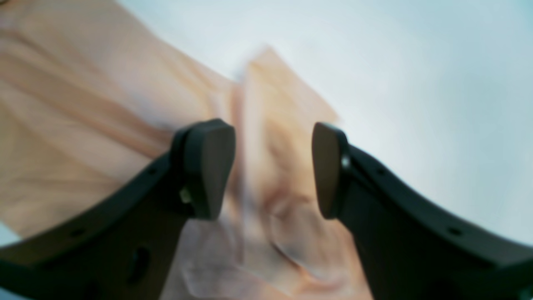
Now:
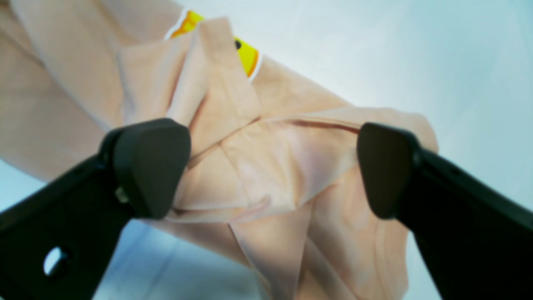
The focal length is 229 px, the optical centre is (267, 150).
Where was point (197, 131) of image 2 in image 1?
out of view
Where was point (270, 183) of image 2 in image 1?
out of view
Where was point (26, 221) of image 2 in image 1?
on the gripper
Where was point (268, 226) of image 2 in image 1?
out of view
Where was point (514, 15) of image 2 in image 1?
out of view
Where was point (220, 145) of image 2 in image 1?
out of view
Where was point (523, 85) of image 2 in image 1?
out of view
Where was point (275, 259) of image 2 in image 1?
out of view
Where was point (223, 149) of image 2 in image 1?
out of view
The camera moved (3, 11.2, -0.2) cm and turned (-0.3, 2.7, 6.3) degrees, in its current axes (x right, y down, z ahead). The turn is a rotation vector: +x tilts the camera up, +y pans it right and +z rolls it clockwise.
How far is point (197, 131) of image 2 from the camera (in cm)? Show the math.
In image 1: out of view, so can't triangulate
Depth ~ 12.8 cm
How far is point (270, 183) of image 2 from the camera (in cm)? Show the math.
In image 1: out of view, so can't triangulate
Depth ~ 13.0 cm
